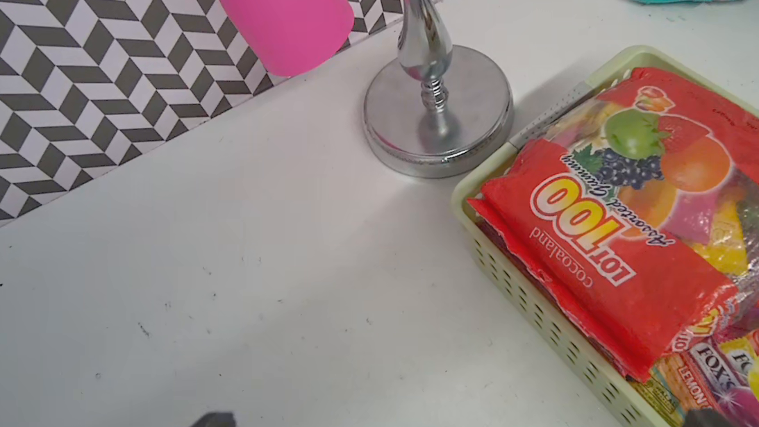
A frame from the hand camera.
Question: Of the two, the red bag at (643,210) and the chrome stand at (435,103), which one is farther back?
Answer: The chrome stand.

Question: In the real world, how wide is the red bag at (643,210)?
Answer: Around 17.1 cm.

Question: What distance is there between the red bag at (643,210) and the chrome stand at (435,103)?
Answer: Around 22.1 cm.

